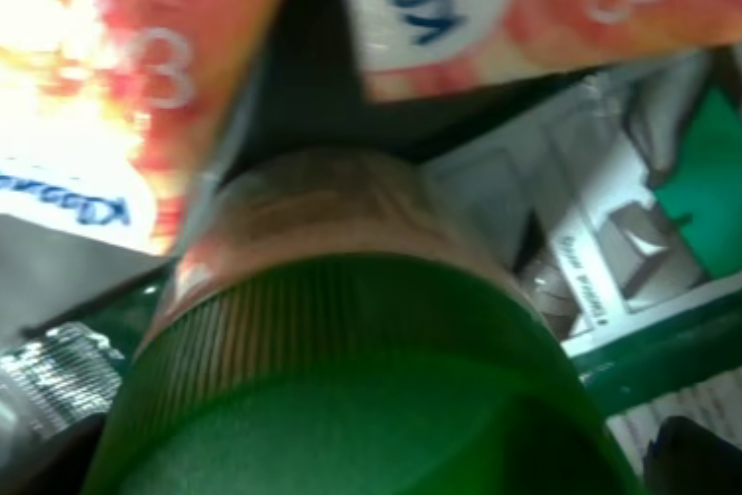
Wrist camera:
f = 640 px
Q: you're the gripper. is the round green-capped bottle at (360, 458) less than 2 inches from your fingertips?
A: Yes
